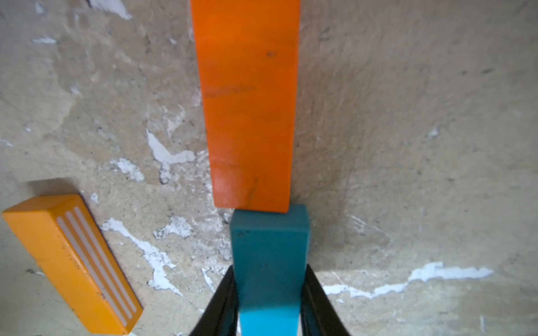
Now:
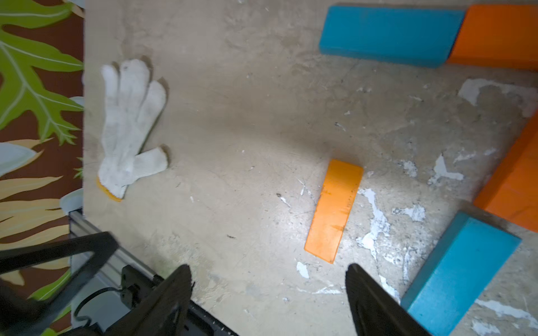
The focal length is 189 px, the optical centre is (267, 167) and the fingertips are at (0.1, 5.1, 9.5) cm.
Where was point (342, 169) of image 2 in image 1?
[25, 224]
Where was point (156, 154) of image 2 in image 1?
out of view
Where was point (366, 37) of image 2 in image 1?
out of view
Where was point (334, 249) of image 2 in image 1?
[115, 320]
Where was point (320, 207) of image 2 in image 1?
[56, 281]
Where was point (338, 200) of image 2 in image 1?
[63, 264]
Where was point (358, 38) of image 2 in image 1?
out of view
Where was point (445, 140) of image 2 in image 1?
[137, 104]
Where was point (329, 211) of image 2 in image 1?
[69, 282]
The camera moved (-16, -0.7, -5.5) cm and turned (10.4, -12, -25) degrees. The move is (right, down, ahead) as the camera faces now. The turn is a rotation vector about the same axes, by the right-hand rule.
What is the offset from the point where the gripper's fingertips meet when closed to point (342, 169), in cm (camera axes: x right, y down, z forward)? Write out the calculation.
Match in image 1: (25, 224)
Lens distortion: small
With the camera's turn undone = (25, 224) rotated by (-10.4, 12, 25) degrees = (97, 163)
Shift in x = 97 - 342 = -245 px
Pixels from centre = 97 - 267 = -170 px
Depth = (focal length * move right - pixels from centre * move ahead) / shift = (189 * (-16) - (-170) * (-5.5)) / (-245) = (-3024 - 935) / (-245) = -3959 / (-245) = 16.2 cm
Right of the camera = (x - centre x) * depth / focal length = (342 - 267) * 16.2 / 189 = 6.4 cm
Down from the camera = (y - centre y) * depth / focal length = (169 - 167) * 16.2 / 189 = 0.2 cm
From the fingertips = (right, down, depth) - fingertips = (6.4, 0.2, 16.2) - (0.1, 5.1, 9.5) = (6.3, -4.9, 6.7) cm
Between the fingers? no
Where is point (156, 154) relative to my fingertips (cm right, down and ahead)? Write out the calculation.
Match in image 1: out of view, so can't triangulate
Depth by eye ≈ 26.6 cm
Right of the camera = (x - centre x) * depth / focal length = (156 - 267) * 26.6 / 189 = -15.6 cm
Down from the camera = (y - centre y) * depth / focal length = (154 - 167) * 26.6 / 189 = -1.8 cm
From the fingertips = (right, down, depth) - fingertips = (-15.6, -1.8, 26.6) - (0.1, 5.1, 9.5) = (-15.7, -6.9, 17.1) cm
Between the fingers? no
